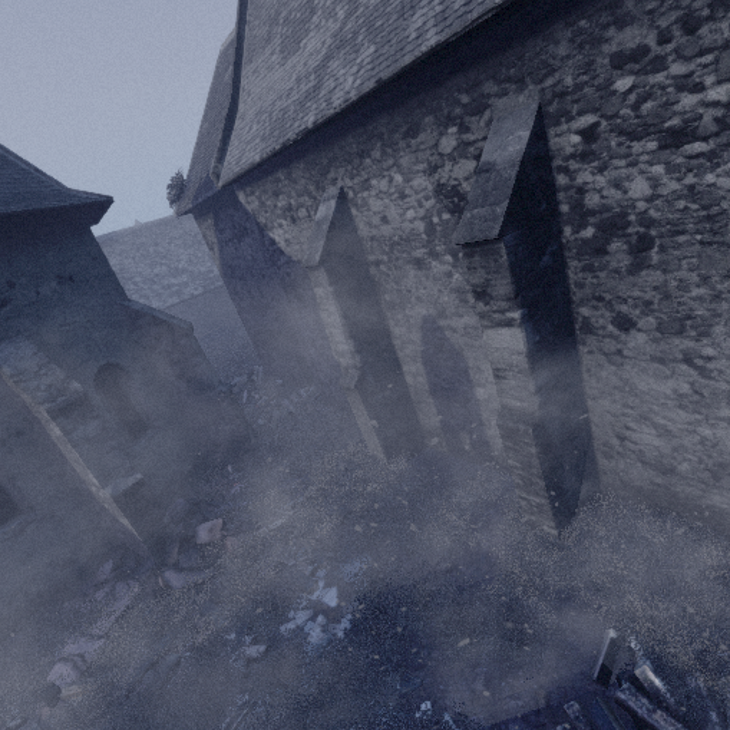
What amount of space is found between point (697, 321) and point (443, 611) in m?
4.79

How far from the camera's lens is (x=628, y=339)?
549 cm

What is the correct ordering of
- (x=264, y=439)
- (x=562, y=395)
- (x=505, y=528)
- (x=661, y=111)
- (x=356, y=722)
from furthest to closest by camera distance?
(x=264, y=439)
(x=505, y=528)
(x=562, y=395)
(x=356, y=722)
(x=661, y=111)

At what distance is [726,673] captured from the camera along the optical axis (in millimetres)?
4315

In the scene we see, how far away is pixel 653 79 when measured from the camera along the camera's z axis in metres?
4.20

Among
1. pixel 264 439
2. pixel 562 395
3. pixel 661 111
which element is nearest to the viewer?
pixel 661 111

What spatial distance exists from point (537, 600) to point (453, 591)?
1346 millimetres

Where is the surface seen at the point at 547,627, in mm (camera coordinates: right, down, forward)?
(2182, 3134, 5200)

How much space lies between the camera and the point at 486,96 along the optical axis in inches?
221

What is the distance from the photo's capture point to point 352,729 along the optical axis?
533cm

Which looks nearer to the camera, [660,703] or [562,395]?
[660,703]

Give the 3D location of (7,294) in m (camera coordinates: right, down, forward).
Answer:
(-6.50, -1.27, 9.03)

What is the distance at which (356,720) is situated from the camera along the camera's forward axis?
544 cm

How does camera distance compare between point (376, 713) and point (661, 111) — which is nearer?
point (661, 111)

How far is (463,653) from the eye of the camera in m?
5.44

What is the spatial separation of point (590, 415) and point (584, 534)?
5.56 ft

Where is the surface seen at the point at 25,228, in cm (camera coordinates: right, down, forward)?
(-659, -264, 964)

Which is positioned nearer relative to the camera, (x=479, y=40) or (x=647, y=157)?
(x=647, y=157)

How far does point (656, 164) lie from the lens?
4.47 meters

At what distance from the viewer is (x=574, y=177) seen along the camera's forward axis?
5.18 metres

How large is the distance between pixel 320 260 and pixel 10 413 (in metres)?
6.25

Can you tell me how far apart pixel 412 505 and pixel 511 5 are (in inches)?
289

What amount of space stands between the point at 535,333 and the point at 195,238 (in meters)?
39.2
